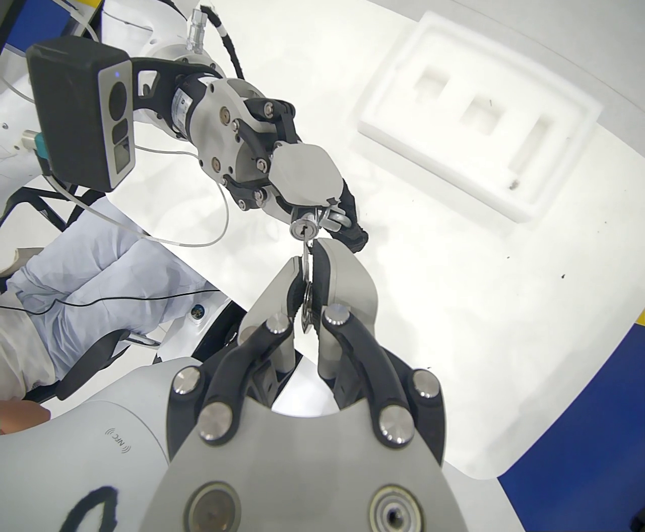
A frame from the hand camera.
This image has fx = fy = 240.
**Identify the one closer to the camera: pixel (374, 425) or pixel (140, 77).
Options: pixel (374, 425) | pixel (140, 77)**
pixel (374, 425)

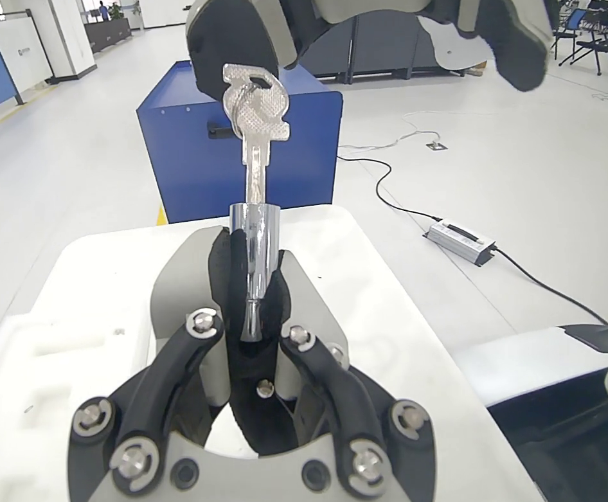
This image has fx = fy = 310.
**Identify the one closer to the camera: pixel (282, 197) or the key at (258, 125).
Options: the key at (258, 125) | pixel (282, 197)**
the key at (258, 125)

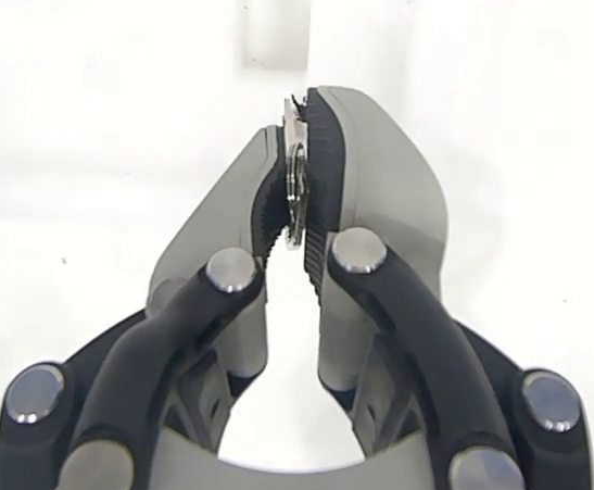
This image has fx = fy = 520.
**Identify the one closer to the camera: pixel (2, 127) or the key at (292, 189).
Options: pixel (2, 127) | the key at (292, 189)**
the key at (292, 189)

